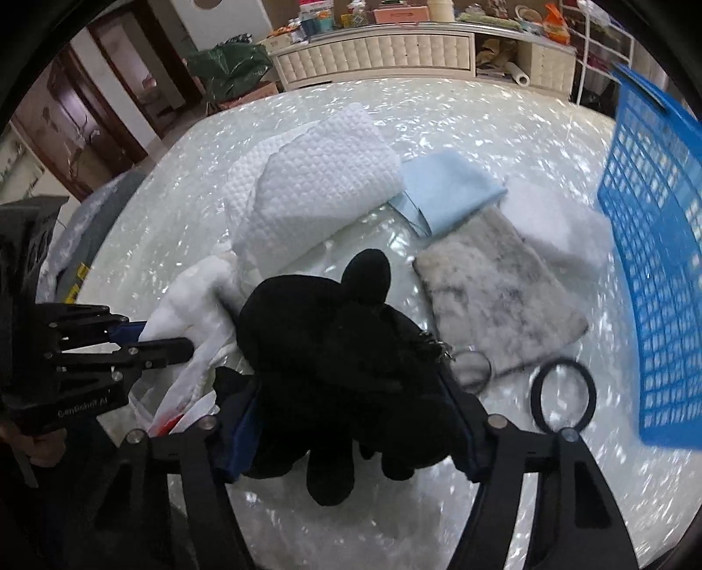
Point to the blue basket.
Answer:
[658, 246]

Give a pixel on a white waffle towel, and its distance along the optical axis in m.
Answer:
(316, 184), 0.167 m

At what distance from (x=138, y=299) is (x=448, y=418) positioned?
12.20 inches

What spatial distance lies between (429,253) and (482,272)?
37 mm

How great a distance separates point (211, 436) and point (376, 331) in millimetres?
68

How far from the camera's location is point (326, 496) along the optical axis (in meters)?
0.091

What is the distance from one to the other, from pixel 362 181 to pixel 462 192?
0.262ft

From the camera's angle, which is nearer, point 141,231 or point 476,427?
point 476,427

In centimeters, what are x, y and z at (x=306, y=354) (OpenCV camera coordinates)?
(-1.8, 2.1, 9.8)

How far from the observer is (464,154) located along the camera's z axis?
208 mm

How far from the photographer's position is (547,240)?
15.2 cm

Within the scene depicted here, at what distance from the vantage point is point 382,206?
198mm

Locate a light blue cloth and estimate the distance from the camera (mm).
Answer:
(443, 189), 192 mm

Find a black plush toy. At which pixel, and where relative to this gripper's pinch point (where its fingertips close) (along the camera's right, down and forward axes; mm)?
(334,347), offset (-8, -19, -32)

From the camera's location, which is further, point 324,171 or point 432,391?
point 324,171

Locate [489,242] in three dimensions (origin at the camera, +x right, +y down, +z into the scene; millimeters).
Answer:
(92, -38, 162)

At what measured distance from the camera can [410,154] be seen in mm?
221

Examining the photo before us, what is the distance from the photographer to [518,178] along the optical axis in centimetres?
18.3

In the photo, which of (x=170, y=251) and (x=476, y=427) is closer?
(x=476, y=427)

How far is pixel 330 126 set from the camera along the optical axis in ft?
0.504

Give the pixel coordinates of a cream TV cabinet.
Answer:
(377, 53)

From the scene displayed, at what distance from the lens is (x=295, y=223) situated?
0.173m

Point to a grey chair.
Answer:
(92, 233)
